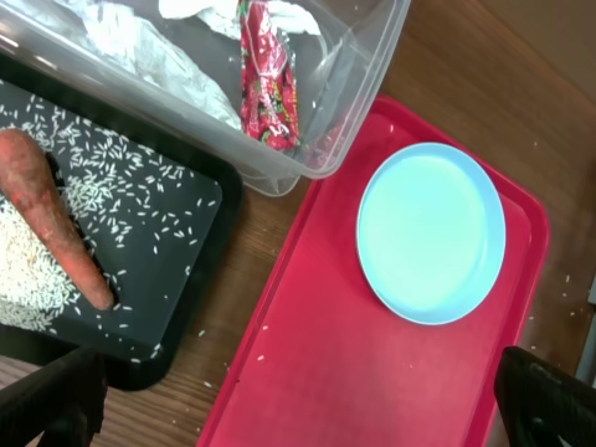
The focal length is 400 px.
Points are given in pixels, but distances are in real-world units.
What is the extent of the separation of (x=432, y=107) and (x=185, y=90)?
10.41 inches

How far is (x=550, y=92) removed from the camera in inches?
19.90

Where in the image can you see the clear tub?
[365, 75]

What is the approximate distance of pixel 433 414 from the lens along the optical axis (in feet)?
1.397

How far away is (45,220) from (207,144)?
0.426 ft

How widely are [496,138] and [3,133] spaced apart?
1.570 ft

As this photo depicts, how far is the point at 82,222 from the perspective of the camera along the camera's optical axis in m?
0.317

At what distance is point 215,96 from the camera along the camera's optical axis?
0.344m

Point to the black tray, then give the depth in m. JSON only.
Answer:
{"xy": [191, 199], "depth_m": 0.347}

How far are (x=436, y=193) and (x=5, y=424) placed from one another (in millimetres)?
422

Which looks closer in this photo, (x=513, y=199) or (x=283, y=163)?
(x=283, y=163)

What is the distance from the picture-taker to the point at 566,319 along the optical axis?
19.74 inches

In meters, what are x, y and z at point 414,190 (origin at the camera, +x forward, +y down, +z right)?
(0.422, -0.035, 0.122)

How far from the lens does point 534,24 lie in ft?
1.529

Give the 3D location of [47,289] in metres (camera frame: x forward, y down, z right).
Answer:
(0.307, 0.051, -0.191)

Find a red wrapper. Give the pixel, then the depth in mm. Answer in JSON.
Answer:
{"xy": [266, 81], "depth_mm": 354}

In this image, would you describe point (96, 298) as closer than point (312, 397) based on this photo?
Yes

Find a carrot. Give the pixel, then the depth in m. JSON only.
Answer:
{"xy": [49, 217], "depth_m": 0.288}

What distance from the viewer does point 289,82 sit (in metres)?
0.361

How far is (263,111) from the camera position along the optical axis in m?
0.357

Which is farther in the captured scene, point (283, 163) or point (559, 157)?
point (559, 157)
